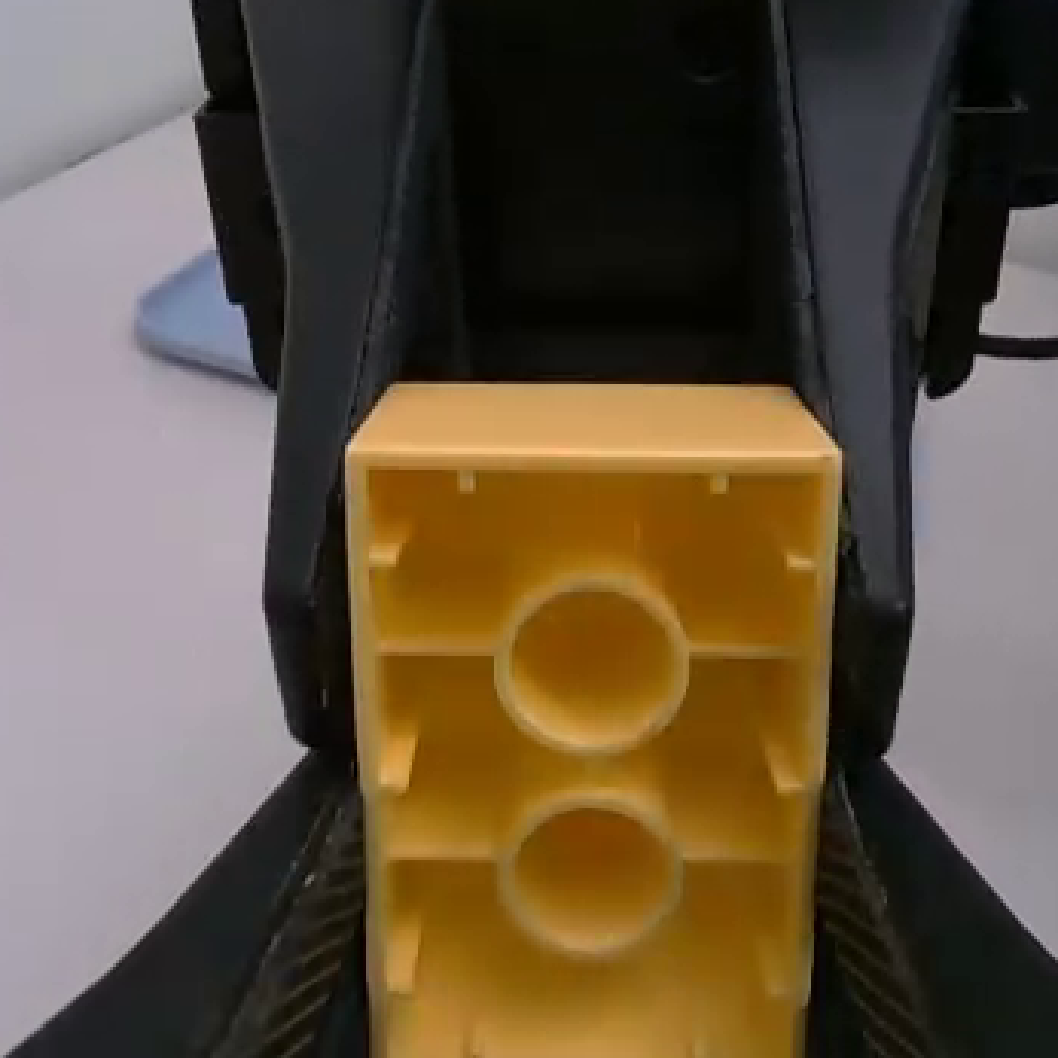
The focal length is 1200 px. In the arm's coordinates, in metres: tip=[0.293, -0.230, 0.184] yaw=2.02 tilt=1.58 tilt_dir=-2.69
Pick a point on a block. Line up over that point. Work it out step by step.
Block: at (596, 751)
Where the gripper would land: (578, 790)
Error right in the picture ~ -0.001 m
Error up in the picture ~ -0.011 m, ignoring height (the point only appears above the landing spot because of the viewpoint)
Picture right, in the arm's axes = (cos(yaw), sin(yaw)) = (cos(2.02), sin(2.02)) = (-0.434, 0.901)
Picture up, in the arm's axes = (-sin(yaw), cos(yaw)) = (-0.901, -0.434)
Move = error right * picture right + error up * picture up = -0.001 * (-0.434, 0.901) + (-0.011) * (-0.901, -0.434) = (0.010, 0.004) m
Target = tip + move = (0.293, -0.230) + (0.010, 0.004) = (0.303, -0.226) m
Length of the move = sqrt(0.010**2 + 0.004**2) = 0.011 m
Already lined up (within 0.02 m)? 0.011 < 0.02, so yes
